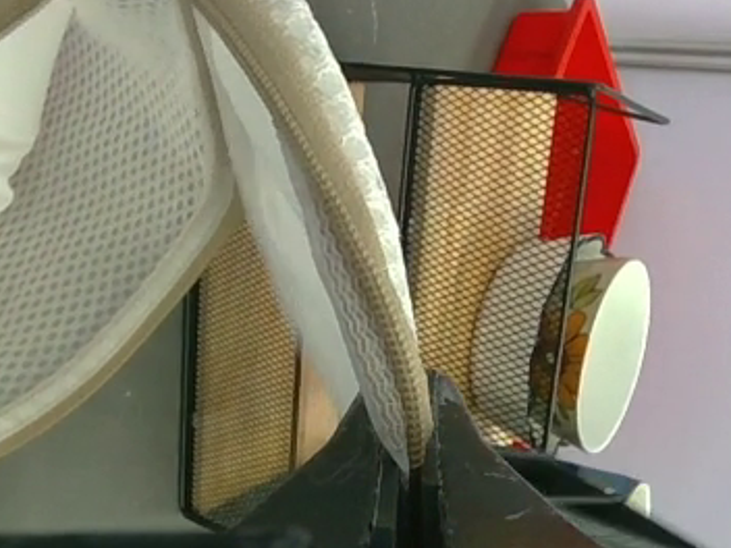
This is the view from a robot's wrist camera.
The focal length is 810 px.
### Which is the far one, pixel column 682, row 295 or pixel column 250, row 443? Use a full sentence.
Measured from the camera, the farther of pixel column 682, row 295 and pixel column 250, row 443 is pixel column 682, row 295.

### please estimate depth for pixel column 271, row 15
Use a full sentence.
The picture puts pixel column 271, row 15 at a depth of 10.9 centimeters.

### Does pixel column 414, row 111 appear deeper in the image than pixel column 258, row 291?
no

### How far is it from pixel column 277, row 341 over to pixel column 258, row 291? Use a full sentence.
As the crow flies, pixel column 277, row 341 to pixel column 258, row 291 is 3.3 centimeters.

